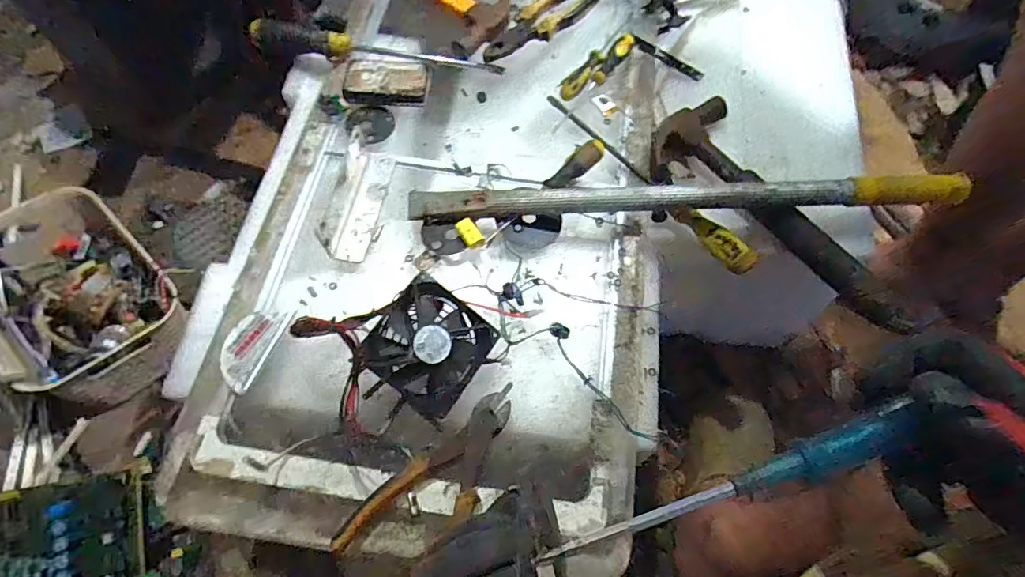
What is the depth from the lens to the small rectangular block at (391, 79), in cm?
59.1
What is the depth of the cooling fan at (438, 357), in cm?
43.8
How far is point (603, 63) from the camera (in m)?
0.59
